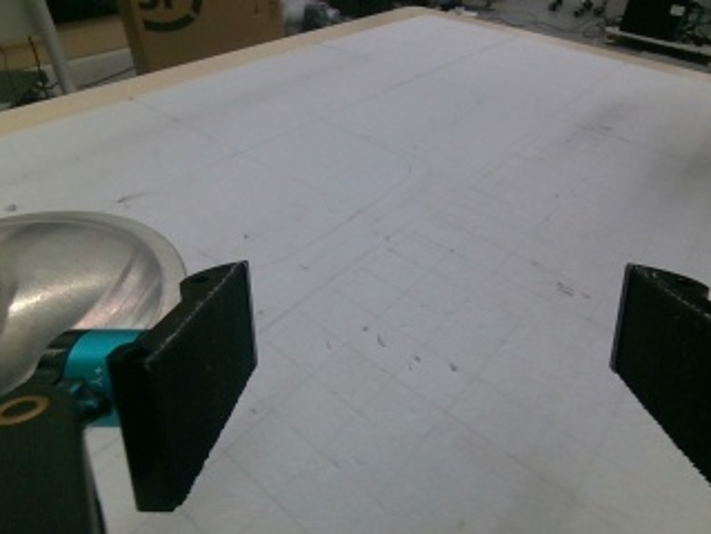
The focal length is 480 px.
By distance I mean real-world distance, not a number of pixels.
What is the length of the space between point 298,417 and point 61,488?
0.418 ft

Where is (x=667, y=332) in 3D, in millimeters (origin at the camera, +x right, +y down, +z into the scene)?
(55, 11, 81)

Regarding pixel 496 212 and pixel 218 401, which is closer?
pixel 218 401

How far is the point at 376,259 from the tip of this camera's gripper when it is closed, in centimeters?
12.5

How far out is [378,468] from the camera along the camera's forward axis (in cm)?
15.7

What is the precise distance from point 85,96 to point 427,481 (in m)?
0.382

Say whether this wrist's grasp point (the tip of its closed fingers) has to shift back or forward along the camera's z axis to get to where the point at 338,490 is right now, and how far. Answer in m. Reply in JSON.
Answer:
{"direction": "forward", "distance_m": 0.039}

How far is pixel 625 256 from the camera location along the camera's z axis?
0.787 feet

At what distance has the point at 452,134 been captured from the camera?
0.343 meters

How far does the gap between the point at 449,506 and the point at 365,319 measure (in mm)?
83

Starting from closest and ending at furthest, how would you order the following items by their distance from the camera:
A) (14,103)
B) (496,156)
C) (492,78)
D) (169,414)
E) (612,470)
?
(169,414)
(612,470)
(496,156)
(492,78)
(14,103)

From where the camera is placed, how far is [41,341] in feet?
0.624

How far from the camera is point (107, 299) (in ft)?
0.690

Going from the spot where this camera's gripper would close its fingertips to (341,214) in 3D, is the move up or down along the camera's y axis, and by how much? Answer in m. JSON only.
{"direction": "up", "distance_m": 0.036}

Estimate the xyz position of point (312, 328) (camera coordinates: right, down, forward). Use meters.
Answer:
(-0.018, 0.025, 0.203)

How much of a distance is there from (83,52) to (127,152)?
7.783 ft

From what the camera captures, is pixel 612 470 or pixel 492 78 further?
pixel 492 78

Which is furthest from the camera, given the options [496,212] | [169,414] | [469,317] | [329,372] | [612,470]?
[496,212]

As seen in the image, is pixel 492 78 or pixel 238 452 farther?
pixel 492 78

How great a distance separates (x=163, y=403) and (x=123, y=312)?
0.152 metres

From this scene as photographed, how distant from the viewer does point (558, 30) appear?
2.724m

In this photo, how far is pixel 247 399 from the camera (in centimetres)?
17.7

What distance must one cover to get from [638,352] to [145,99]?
39.3 cm

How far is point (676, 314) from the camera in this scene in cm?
7.8

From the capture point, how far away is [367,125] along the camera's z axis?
1.152 feet

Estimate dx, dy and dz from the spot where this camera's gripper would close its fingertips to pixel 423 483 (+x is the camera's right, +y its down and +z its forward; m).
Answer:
(0.005, 0.062, 0.040)

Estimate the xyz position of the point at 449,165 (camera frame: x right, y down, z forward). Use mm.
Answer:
(61, -65, 307)
